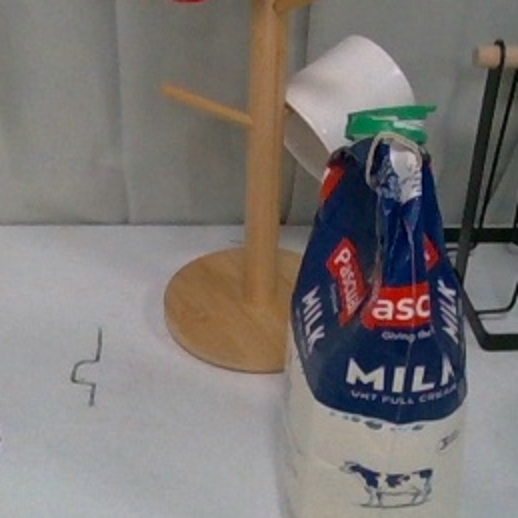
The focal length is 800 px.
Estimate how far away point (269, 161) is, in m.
0.468
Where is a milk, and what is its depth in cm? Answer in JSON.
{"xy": [381, 359], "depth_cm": 29.5}
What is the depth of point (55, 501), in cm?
40.6
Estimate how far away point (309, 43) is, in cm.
52.9
